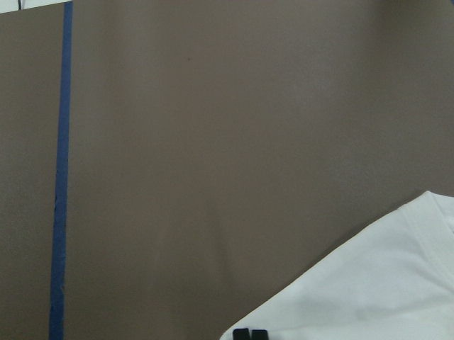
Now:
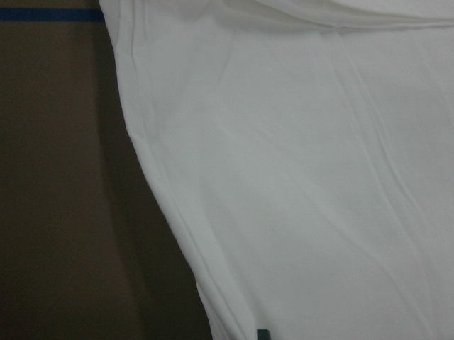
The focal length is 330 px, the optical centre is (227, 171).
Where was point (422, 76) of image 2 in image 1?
out of view
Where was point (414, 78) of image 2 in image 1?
out of view
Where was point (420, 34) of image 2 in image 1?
out of view
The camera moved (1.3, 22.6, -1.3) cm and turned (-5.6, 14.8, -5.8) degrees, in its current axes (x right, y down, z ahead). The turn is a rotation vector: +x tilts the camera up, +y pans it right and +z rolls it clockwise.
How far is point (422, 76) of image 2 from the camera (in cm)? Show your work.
Match in image 1: out of view, so can't triangulate
Estimated depth ≈ 26.1 cm
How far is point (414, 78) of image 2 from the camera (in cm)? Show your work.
Match in image 1: out of view, so can't triangulate
Estimated depth ≈ 25.9 cm
